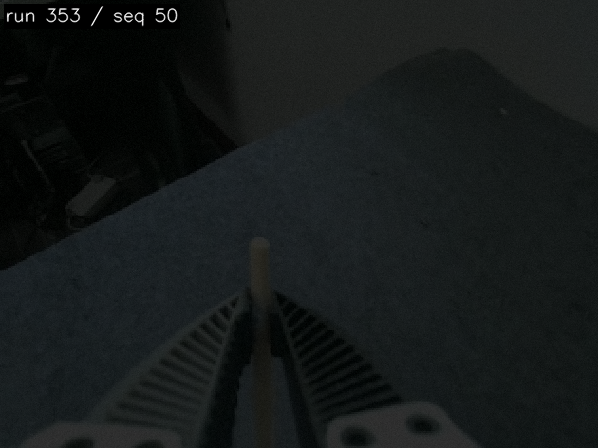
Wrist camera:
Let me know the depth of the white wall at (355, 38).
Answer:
75.4cm
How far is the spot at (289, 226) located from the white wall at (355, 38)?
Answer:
50.9cm
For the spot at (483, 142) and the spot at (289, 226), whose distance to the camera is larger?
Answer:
the spot at (483, 142)
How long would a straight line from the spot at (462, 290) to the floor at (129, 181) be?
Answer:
129.2cm
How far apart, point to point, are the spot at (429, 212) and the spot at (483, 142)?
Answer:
12.4cm
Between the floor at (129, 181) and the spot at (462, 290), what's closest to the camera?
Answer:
the spot at (462, 290)
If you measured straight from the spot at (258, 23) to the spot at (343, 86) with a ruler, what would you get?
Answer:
27.9cm
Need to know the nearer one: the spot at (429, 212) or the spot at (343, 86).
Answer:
the spot at (429, 212)
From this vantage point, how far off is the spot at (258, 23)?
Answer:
95.2cm
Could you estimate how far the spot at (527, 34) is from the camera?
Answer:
52.9cm
